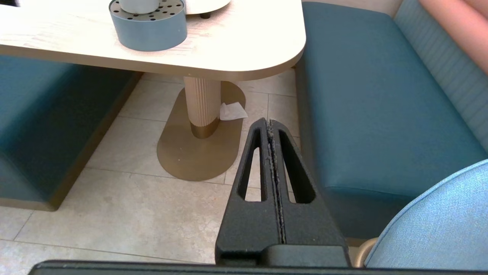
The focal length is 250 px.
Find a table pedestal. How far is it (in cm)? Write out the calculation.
Location: (199, 139)
Opposite edges: (166, 124), (240, 136)
Size in pixels = sqrt((240 - 166)^2 + (136 - 124)^2) = 75 px
Actual size: about 38.0 cm
Depth = focal length * actual size / size in pixels = 250 * 38.0 / 75 = 126.7 cm
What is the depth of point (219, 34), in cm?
45.1
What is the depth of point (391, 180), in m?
0.620
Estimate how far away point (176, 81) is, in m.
1.440
